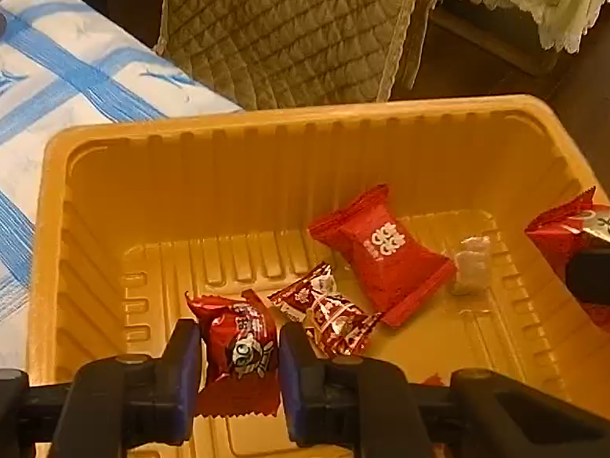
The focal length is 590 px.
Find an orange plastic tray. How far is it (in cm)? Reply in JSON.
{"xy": [298, 119], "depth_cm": 28.5}
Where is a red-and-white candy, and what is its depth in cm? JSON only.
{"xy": [329, 315], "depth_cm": 26.7}
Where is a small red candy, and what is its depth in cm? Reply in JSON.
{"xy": [237, 335], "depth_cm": 14.4}
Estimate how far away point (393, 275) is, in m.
0.28
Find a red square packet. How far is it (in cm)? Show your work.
Location: (380, 256)
Edge pixels: (347, 205), (425, 302)
Apparent size = sqrt((425 - 347)**2 + (302 - 205)**2) = 124 px
Actual size ~ 6.3 cm
Depth = focal length * actual size / apparent size = 590 * 6.3 / 124 = 30.0 cm
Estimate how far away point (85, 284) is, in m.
0.25
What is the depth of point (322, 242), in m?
0.30
